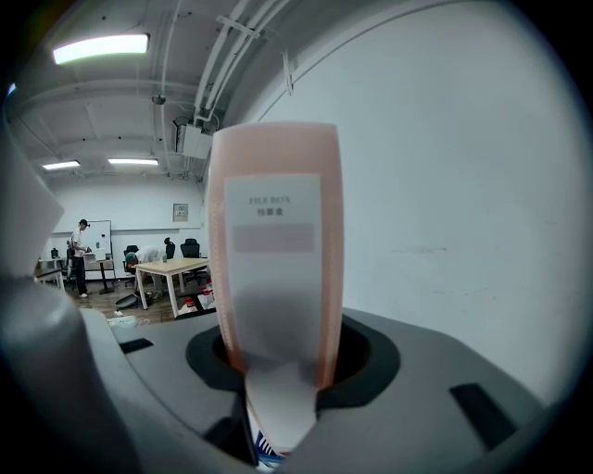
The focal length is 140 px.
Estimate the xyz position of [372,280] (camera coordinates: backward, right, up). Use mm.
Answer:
(-433, 272, -162)

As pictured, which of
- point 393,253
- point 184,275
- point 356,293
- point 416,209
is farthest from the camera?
point 184,275

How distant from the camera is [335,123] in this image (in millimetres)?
506

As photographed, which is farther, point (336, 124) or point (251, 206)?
point (336, 124)

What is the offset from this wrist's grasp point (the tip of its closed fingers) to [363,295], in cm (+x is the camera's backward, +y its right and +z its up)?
(-35.0, 26.0, -17.3)

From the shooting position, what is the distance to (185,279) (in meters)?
3.240

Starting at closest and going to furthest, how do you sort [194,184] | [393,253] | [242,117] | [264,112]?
[393,253]
[264,112]
[242,117]
[194,184]

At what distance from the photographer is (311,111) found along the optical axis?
597 mm

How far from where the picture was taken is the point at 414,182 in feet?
1.065

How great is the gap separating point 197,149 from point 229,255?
3.412m

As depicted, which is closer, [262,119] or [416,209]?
[416,209]

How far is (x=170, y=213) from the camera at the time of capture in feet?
12.195

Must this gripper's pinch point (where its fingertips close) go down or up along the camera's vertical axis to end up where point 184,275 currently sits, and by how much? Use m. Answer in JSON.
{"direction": "down", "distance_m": 1.168}

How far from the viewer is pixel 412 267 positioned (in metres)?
0.338

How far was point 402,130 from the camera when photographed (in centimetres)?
32.2

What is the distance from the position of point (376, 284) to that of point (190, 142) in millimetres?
3323

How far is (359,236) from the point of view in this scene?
18.65 inches

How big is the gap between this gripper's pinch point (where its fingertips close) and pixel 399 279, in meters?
0.434

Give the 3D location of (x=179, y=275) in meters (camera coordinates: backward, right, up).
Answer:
(-2.553, -2.586, -0.927)

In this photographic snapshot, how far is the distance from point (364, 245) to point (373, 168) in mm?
270

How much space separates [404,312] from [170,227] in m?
5.665

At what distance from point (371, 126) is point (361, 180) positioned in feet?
0.711

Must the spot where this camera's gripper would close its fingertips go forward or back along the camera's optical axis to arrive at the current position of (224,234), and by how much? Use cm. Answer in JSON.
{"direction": "back", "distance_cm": 6.3}

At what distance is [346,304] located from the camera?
0.508 meters

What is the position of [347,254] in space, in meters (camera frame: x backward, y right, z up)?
(-0.509, 0.204, -0.076)

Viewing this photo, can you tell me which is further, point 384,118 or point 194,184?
point 194,184

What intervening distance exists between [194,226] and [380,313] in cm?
552.6
